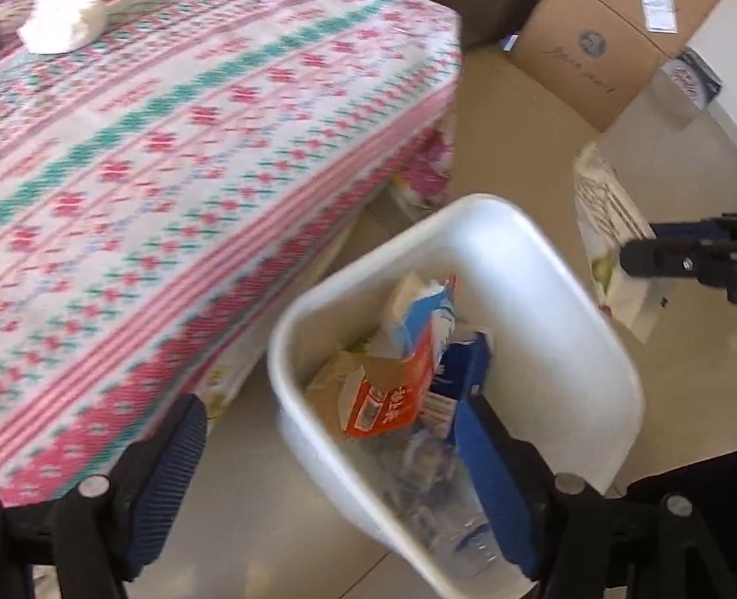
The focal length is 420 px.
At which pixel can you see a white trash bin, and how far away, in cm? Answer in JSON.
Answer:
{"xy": [608, 369], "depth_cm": 29.3}

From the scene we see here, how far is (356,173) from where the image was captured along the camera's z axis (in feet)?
0.709

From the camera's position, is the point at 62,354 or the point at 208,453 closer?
the point at 62,354

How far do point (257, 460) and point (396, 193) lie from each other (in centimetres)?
33.1

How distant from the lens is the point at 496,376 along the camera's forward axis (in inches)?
15.72

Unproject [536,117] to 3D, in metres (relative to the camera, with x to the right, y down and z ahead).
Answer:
(0.387, -0.405, 0.831)

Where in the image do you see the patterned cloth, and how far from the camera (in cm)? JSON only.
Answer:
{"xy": [74, 171], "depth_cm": 16.3}

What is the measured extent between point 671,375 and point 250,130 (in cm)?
84.3

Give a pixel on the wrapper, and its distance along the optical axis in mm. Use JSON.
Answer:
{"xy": [608, 233], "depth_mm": 178}

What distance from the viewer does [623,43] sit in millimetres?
702

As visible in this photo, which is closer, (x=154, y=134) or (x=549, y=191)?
(x=154, y=134)

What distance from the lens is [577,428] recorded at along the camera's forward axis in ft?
1.047

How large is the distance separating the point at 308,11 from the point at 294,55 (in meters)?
0.063

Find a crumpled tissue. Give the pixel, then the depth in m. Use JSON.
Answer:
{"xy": [64, 18], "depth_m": 0.167}

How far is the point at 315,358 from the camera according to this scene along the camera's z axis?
0.252 metres

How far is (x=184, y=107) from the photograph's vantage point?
0.193 m

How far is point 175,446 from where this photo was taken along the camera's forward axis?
0.084 meters

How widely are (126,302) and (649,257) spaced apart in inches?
9.28

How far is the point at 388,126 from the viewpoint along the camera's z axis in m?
0.227

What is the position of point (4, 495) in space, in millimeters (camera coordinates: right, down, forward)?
(-142, 80, 105)

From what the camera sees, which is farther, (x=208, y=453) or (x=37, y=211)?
(x=208, y=453)
